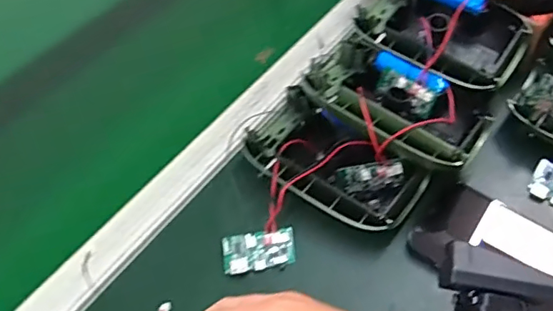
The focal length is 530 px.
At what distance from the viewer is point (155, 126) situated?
124.3 cm

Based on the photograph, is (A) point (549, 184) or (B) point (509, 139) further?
(B) point (509, 139)

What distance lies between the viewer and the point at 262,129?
51.6cm

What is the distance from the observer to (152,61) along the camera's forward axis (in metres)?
1.16

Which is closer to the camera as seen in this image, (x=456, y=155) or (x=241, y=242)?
(x=456, y=155)

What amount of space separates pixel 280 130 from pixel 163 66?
28.98 inches

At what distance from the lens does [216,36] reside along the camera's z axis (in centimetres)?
120.8

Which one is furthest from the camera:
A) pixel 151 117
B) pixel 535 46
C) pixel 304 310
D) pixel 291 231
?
pixel 151 117

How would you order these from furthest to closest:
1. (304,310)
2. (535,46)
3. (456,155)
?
(535,46) > (456,155) > (304,310)

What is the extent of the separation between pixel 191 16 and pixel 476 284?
0.97m

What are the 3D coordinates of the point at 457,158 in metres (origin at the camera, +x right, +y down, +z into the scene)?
(0.141, 0.003, 0.395)

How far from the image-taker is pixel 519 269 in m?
0.31

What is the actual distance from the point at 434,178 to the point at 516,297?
0.15 meters

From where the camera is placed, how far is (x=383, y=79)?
0.47 meters

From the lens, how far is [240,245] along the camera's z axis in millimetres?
447

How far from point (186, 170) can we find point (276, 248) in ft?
0.40

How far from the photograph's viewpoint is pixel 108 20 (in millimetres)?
816

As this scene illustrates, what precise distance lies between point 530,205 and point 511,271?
14.2cm

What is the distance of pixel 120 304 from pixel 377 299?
0.19m

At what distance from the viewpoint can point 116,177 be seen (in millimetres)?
1232

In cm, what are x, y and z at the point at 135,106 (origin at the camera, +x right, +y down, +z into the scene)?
(-29.3, -10.5, 121.2)

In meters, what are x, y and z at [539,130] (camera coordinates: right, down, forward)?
(0.237, -0.022, 0.445)

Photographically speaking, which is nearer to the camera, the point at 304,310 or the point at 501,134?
the point at 304,310
